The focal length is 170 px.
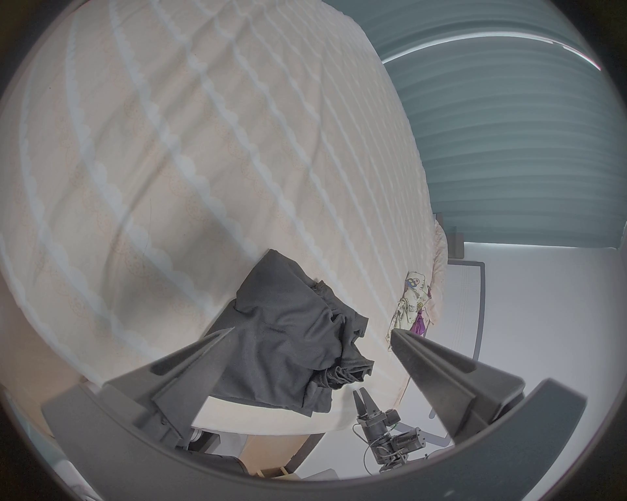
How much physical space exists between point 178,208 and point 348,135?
35.0 centimetres

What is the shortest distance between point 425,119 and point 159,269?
63.29 inches

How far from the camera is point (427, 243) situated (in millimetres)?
933

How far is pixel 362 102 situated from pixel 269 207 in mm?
454

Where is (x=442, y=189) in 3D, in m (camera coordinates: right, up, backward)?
(1.154, 0.552, -1.241)

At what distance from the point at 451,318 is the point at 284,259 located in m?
1.465

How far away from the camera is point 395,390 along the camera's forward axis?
0.757m

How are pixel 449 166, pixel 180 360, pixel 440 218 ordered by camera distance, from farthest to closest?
pixel 440 218 > pixel 449 166 > pixel 180 360

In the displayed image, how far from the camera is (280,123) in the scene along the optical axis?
20.5 centimetres

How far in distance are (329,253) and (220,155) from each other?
0.215 metres

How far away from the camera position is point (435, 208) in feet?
4.723

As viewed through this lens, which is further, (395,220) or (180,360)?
(395,220)

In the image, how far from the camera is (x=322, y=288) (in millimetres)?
245

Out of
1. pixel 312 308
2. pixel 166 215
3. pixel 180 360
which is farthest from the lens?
pixel 312 308

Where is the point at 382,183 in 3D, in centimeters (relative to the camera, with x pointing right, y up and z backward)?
(19.5, 19.1, -44.1)

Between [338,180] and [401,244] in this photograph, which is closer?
[338,180]

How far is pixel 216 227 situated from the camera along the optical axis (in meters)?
0.162

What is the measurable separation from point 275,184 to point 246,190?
0.042m

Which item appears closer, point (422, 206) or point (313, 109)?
point (313, 109)

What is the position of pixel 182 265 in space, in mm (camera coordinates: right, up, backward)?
(-126, -15, -138)

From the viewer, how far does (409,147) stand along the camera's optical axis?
716 millimetres

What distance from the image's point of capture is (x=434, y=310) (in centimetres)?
100.1

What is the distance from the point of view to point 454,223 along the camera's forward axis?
143.4 cm
